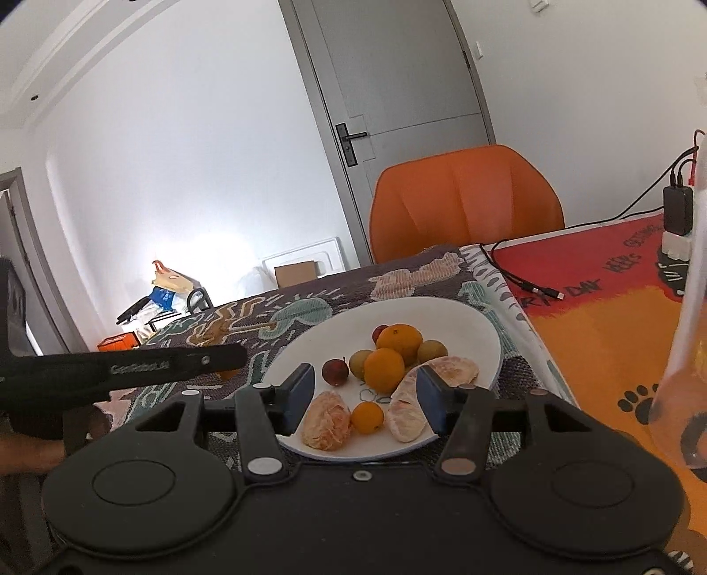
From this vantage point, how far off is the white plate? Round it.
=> It's about 0.28 m away.
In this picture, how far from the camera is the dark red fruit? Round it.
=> The depth is 0.29 m.
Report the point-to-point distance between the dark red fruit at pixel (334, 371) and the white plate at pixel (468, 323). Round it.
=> 0.13 m
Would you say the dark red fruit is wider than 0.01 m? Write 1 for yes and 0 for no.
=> 1
